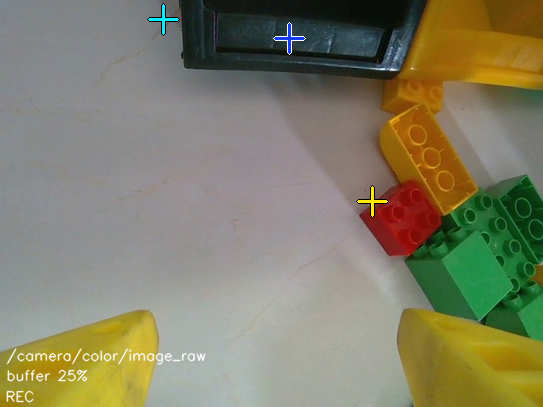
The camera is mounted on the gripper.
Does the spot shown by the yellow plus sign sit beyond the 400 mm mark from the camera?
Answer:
No.
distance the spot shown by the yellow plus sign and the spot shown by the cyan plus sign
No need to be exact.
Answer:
164 mm.
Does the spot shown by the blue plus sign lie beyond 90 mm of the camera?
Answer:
Yes.
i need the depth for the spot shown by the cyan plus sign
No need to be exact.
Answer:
192 mm.
